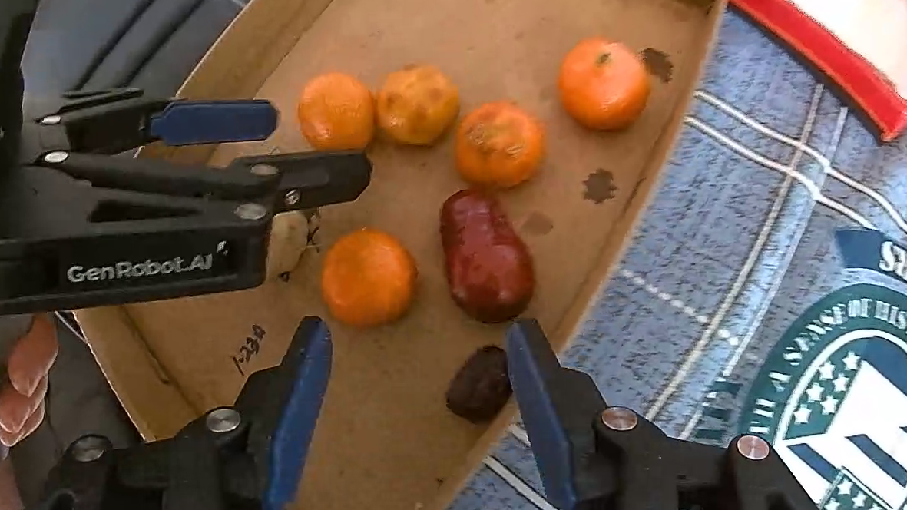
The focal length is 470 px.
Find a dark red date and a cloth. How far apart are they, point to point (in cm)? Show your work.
Dark red date: at (490, 273), depth ≈ 14.7 cm
Cloth: at (785, 249), depth ≈ 13.7 cm
Difference across the image ≈ 11.5 cm
Depth difference = 14.7 - 13.7 = 1.0 cm
Straight-line distance = √(difference across the image² + depth difference²) = √(11.5² + 1.0²) = 11.5 cm
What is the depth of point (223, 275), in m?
0.10
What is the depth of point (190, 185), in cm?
11.3
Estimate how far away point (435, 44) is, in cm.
21.9
